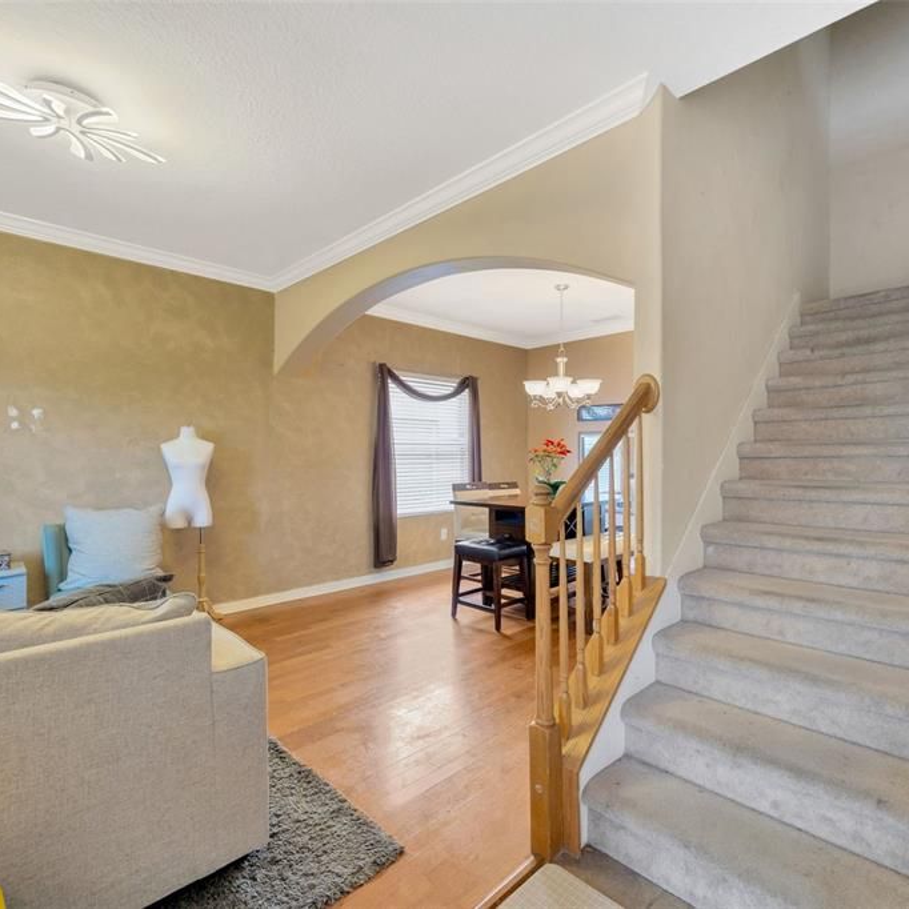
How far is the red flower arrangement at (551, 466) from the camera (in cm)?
368.4
